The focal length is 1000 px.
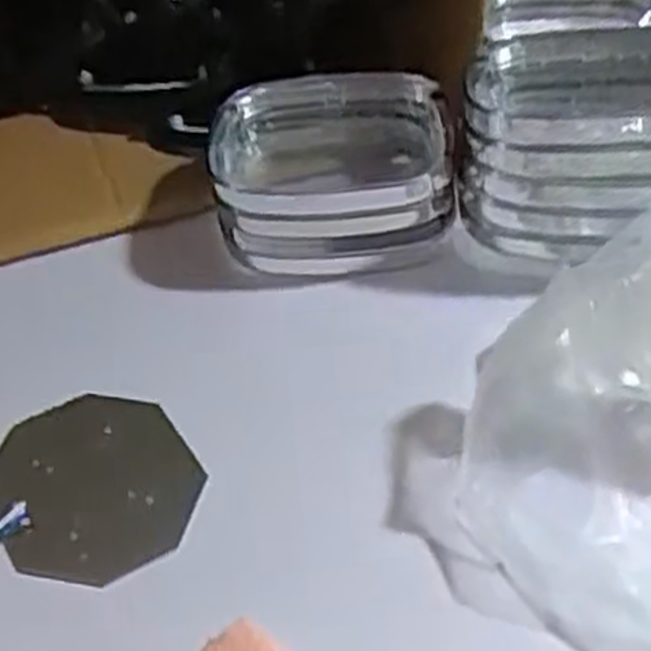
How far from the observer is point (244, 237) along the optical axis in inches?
18.77

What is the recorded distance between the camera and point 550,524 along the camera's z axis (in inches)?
14.26

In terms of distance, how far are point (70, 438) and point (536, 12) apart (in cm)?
39.0

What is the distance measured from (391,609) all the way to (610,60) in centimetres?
29.8

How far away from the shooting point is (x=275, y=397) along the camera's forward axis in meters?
0.459

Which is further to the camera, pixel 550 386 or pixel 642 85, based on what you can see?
pixel 642 85

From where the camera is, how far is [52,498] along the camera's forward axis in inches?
15.41

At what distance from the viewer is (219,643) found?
336 millimetres

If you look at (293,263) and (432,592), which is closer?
(432,592)

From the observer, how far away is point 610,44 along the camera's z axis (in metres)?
0.499

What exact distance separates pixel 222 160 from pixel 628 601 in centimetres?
26.9

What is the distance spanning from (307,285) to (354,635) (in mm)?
182

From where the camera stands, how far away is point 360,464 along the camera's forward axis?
0.399m

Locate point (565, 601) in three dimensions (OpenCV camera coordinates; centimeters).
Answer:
(8.1, 9.3, 33.9)

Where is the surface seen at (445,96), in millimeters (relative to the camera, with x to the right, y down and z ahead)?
(60, -115, 512)

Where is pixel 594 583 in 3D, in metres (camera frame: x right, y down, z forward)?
(0.091, 0.088, 0.341)

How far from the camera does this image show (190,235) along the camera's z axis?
50.8 cm

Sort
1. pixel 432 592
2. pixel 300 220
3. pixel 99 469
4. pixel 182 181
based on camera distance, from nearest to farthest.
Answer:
pixel 432 592, pixel 99 469, pixel 300 220, pixel 182 181

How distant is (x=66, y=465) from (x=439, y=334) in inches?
6.76

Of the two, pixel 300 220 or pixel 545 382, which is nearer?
pixel 545 382

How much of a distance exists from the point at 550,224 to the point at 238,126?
0.164 metres

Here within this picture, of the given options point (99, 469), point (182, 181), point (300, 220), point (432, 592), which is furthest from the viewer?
point (182, 181)

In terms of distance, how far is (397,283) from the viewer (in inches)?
19.11
